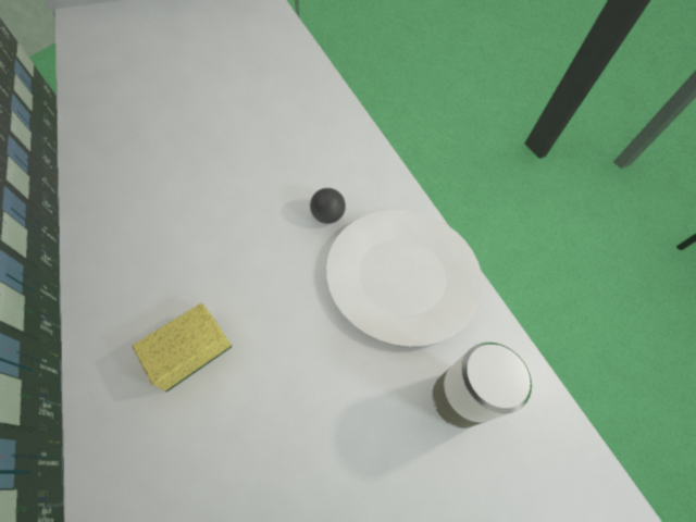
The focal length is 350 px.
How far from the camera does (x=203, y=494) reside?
36.9 centimetres

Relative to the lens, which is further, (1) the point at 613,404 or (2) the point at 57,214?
(1) the point at 613,404

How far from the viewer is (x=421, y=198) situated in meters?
0.602

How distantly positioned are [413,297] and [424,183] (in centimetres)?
125.6

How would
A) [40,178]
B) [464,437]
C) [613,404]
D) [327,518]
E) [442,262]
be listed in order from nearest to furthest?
[327,518], [464,437], [442,262], [40,178], [613,404]

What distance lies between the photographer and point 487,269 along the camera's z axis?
1.413 metres

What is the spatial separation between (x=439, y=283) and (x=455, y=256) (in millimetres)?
52

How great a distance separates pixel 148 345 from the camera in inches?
16.06

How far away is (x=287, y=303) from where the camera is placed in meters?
0.488

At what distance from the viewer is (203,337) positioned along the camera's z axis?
416 mm

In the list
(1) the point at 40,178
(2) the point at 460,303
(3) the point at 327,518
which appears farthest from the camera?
(1) the point at 40,178

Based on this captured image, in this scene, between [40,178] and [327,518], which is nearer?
[327,518]

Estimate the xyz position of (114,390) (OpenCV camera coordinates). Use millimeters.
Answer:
(-279, 156, 419)

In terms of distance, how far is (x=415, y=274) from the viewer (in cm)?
51.7

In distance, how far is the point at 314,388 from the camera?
0.430 metres

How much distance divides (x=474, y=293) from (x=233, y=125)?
0.541 meters

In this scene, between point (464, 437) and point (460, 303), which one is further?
point (460, 303)

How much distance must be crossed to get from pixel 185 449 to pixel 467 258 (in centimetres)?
43.9

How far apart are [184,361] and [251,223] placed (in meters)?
0.238

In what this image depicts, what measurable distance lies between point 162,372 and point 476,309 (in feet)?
1.305

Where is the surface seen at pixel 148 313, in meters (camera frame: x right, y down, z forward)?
(-0.269, 0.071, 0.471)

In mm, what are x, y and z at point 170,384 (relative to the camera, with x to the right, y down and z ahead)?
(-209, 145, 411)

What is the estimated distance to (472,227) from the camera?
1.522 m
